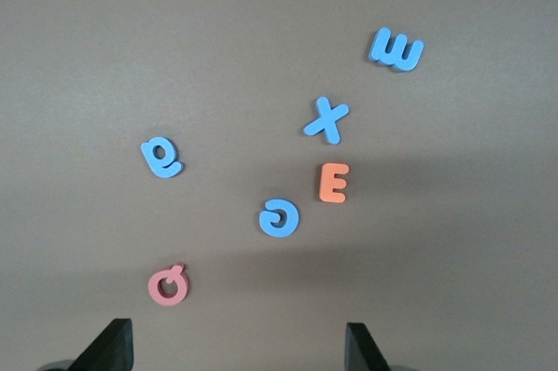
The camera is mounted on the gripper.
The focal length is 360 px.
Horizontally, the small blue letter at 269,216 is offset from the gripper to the right.
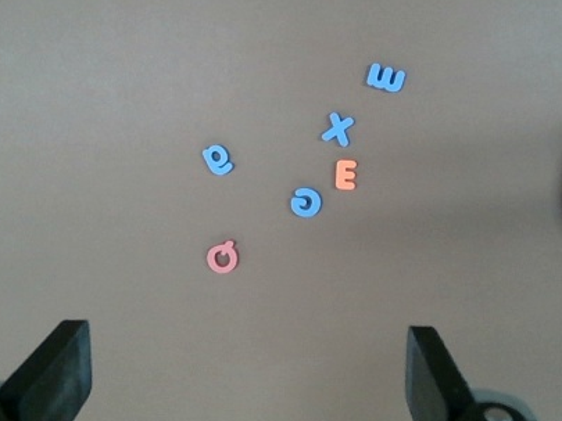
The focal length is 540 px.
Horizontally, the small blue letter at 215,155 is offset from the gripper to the left.
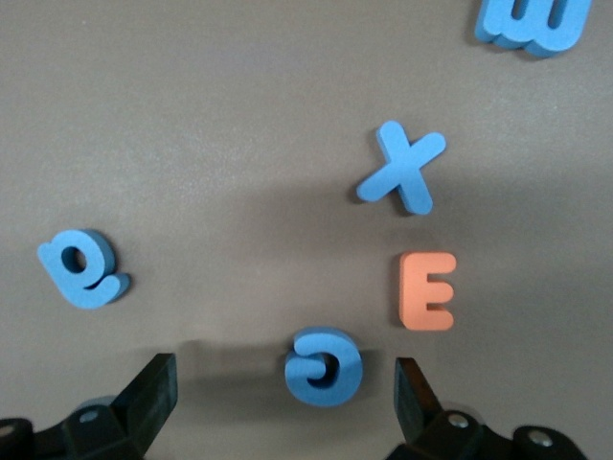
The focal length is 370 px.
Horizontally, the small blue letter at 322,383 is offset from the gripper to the right.
